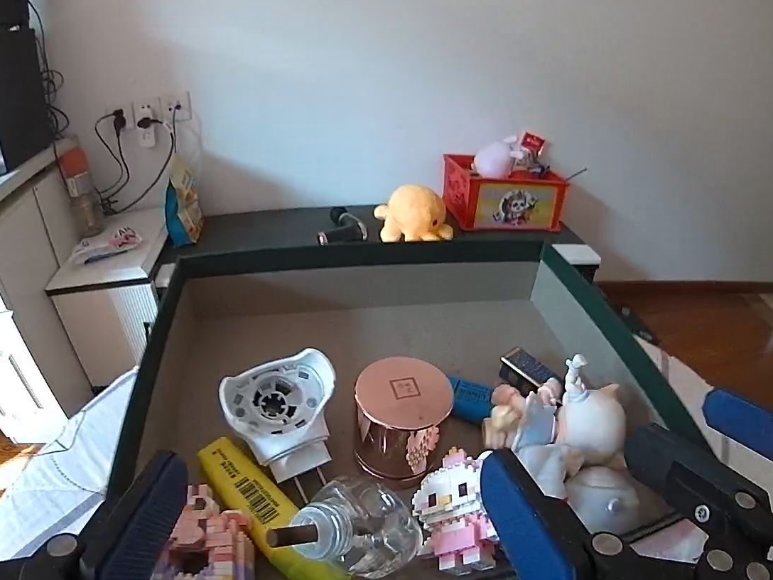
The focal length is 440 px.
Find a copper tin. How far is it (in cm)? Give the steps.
Pixel: (401, 419)
Edge pixels: (355, 405), (440, 431)
Apparent size = √((440 − 355)² + (431 − 405)²) = 89 px
Actual size ≈ 4.0 cm
Distance = focal length × actual size ÷ apparent size = 440 × 4.0 ÷ 89 = 19.8 cm
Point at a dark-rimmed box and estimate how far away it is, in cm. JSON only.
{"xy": [361, 255], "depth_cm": 30.2}
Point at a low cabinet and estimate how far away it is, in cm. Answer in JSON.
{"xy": [268, 231], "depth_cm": 114.7}
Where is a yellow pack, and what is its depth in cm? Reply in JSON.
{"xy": [267, 516], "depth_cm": 18.4}
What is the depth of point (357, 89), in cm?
106.8
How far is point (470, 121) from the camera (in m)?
1.143
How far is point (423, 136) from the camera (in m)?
1.167
